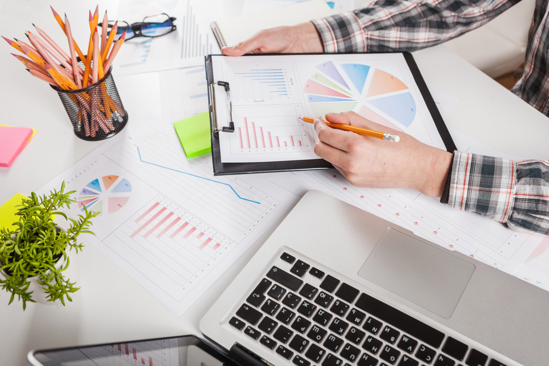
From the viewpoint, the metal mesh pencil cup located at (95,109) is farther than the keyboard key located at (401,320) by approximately 14.0 cm.
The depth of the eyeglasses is 80.7 cm.
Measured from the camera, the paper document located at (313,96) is 67.8 cm away.
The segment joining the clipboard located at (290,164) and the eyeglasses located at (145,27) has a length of 39.7 cm.
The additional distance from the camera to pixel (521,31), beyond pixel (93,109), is 46.4 cm.
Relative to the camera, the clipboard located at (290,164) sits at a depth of 60.2 cm.
